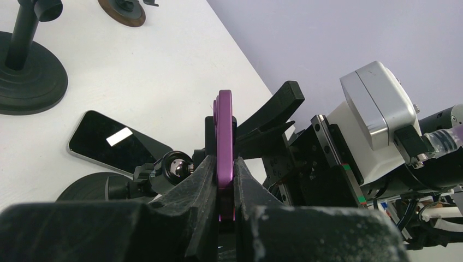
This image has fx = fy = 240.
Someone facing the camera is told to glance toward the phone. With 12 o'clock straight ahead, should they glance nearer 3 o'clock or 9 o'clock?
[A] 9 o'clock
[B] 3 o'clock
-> [B] 3 o'clock
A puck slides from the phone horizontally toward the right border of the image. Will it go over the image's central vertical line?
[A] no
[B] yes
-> [B] yes
